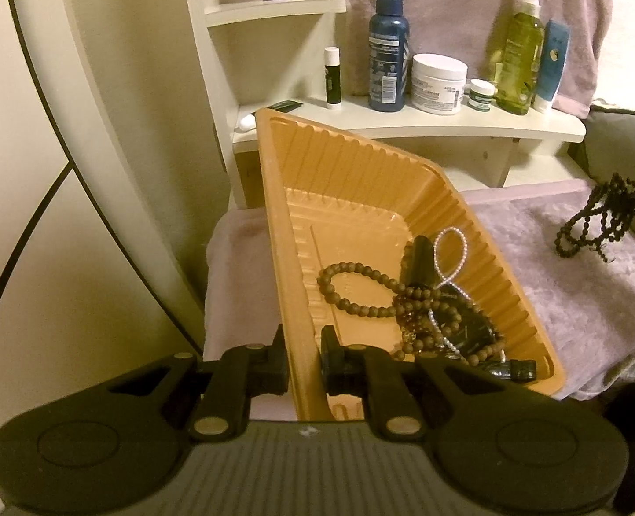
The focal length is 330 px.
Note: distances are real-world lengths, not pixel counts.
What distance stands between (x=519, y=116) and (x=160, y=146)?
49.1cm

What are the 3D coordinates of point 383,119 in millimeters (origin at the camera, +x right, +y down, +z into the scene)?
(72, -148, 325)

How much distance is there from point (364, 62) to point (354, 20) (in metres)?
0.054

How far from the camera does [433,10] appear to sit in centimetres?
27.8

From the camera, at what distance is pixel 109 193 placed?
0.379 m

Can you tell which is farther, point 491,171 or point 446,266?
point 491,171

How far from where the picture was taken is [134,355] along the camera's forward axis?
0.454m

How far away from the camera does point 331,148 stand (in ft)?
0.961

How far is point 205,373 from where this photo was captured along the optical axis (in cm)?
8.6

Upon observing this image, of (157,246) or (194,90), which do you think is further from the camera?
(157,246)

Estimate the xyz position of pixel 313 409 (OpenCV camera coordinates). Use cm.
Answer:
(-0.1, 5.4, 10.7)

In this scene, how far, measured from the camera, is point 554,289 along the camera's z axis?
288mm

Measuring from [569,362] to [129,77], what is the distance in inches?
22.93

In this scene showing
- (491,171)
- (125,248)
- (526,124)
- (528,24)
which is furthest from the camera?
(125,248)

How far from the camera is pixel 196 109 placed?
14.69 inches

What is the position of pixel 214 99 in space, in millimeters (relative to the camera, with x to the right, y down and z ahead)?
(-95, -146, 267)

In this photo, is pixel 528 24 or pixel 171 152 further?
pixel 171 152

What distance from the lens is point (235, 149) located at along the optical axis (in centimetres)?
31.0

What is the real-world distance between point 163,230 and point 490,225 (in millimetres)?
497

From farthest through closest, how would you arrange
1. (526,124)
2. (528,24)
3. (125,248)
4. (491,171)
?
(125,248) > (491,171) > (526,124) > (528,24)

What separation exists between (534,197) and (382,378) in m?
0.436

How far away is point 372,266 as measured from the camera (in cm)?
28.3

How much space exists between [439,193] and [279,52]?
241mm
